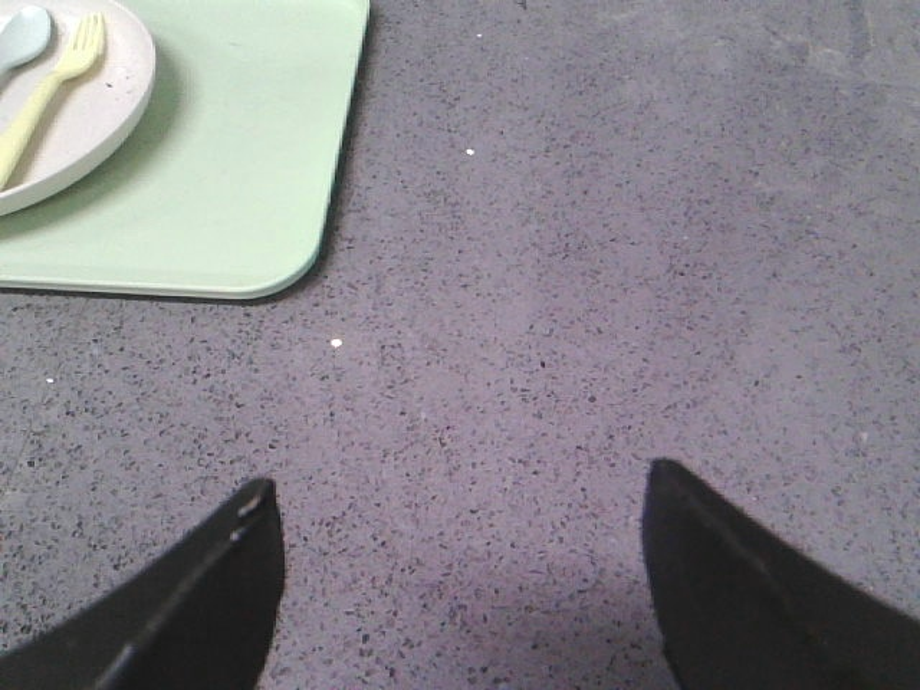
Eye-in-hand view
Operator: Using clock directions with 12 straight ahead, is the fork at (84, 49) nearer 3 o'clock or 9 o'clock for someone behind the camera facing the same way? Answer in JSON.
Robot: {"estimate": "9 o'clock"}
Operator: Placing a thin print of this photo face down on a lightbox and looking down through the paper, which side would the fork at (84, 49) appear on: right or left? Answer in JSON.
Robot: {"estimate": "right"}
